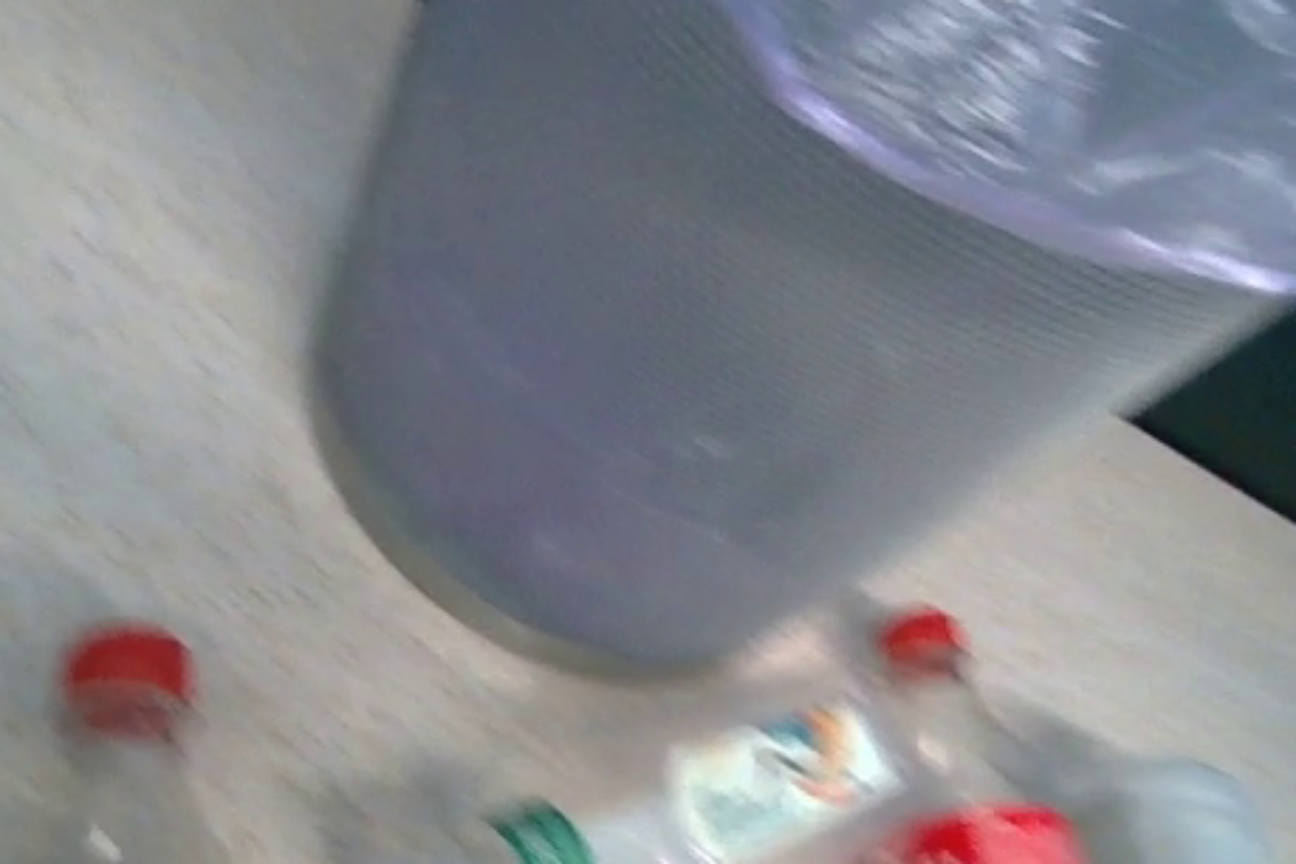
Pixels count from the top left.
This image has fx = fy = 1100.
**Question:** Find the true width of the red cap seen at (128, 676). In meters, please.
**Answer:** 0.028

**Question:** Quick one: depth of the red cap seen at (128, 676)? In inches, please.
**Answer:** 9.8

